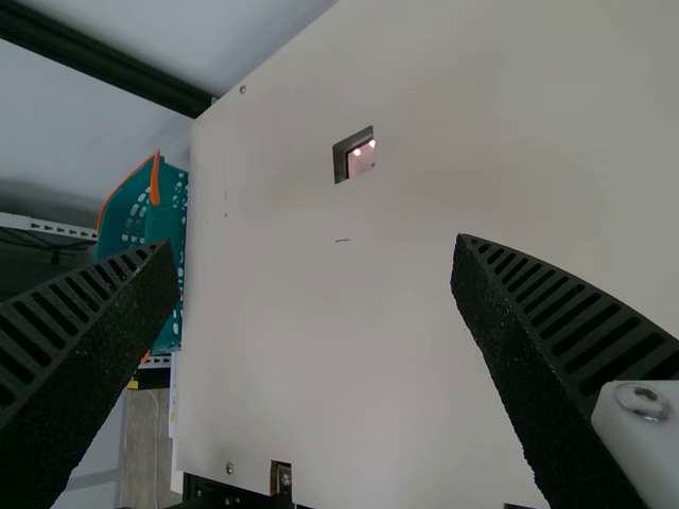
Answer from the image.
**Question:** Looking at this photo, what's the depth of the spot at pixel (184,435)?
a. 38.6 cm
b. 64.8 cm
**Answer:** b

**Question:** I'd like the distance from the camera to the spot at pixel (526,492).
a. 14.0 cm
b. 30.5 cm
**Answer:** b

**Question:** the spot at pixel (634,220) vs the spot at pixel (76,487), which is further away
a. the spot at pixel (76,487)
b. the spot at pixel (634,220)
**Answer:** a

